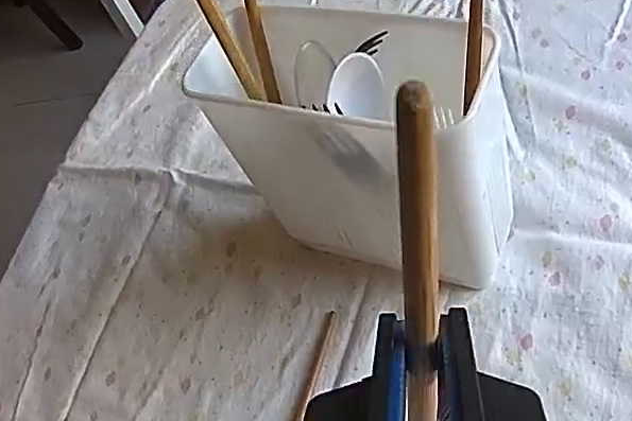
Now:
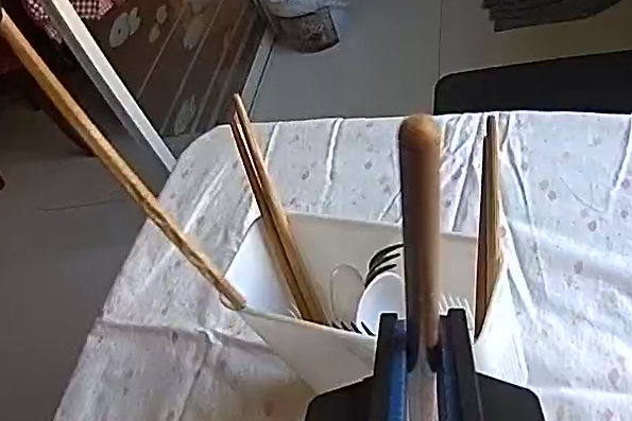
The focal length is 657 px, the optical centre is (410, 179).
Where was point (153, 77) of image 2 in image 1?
out of view
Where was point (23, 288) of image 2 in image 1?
out of view
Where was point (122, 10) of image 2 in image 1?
out of view
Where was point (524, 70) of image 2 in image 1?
out of view
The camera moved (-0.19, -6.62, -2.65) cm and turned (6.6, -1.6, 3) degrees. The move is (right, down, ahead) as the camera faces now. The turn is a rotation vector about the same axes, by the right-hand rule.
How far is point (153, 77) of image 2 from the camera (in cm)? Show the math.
Same point in image 1: out of view, so can't triangulate
Depth: about 141.3 cm
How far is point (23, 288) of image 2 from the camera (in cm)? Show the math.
Same point in image 1: out of view, so can't triangulate
Depth: about 165.9 cm
